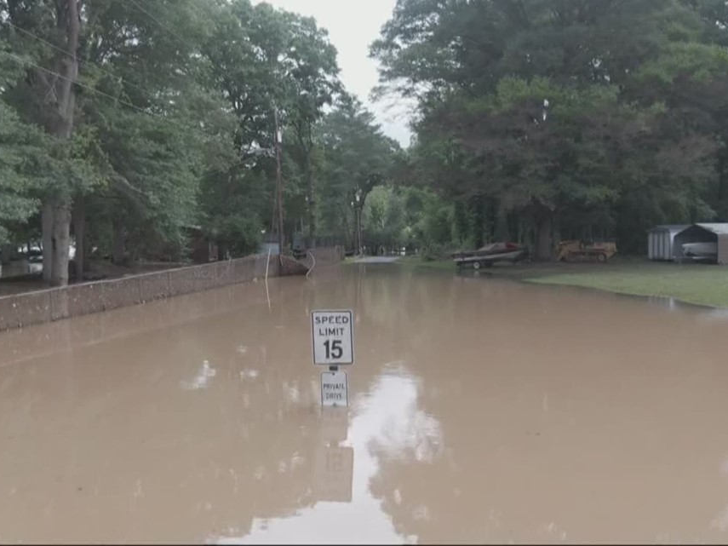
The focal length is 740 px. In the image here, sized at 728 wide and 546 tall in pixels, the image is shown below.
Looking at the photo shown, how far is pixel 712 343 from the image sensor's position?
13138mm

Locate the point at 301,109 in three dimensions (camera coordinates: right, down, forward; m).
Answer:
(-4.06, -10.69, 48.11)

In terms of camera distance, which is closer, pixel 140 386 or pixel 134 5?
pixel 140 386

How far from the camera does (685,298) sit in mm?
20552

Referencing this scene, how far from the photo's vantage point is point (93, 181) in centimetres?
2134

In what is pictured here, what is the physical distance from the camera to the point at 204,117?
29988mm

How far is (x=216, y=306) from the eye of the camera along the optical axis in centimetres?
2150

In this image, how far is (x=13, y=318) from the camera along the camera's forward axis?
15639 millimetres

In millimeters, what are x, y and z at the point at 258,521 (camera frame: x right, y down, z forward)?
(-741, 1745, 5166)

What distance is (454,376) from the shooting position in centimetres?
1047

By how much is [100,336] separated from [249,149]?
33.4 metres

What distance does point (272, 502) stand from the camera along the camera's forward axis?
18.2 feet

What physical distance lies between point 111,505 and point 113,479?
616mm

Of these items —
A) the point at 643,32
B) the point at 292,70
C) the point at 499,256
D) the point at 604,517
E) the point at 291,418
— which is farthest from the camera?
the point at 292,70

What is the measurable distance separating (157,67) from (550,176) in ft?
61.4

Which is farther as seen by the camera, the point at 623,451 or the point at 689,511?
the point at 623,451

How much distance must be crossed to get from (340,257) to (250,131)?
13572mm

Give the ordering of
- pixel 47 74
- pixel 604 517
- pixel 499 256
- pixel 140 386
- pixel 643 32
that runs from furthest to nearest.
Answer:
pixel 499 256 > pixel 643 32 > pixel 47 74 > pixel 140 386 > pixel 604 517

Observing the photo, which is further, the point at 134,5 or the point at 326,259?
the point at 326,259

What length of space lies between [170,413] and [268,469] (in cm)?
249

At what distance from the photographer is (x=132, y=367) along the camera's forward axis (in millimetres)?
11511

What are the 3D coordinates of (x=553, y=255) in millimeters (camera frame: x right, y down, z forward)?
(10658, -960, 41438)

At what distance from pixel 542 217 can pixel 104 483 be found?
35658 millimetres
